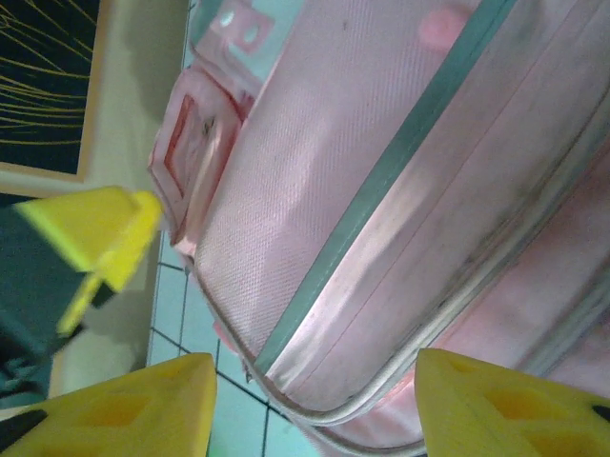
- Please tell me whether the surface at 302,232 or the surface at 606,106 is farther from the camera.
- The surface at 302,232.
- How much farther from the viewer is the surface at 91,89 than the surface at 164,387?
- Around 51.0 cm.
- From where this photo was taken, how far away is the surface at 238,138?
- Around 21.4 cm.
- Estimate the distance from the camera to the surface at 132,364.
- Around 64.5 cm.
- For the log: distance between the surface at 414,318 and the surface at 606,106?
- Around 8.9 cm.
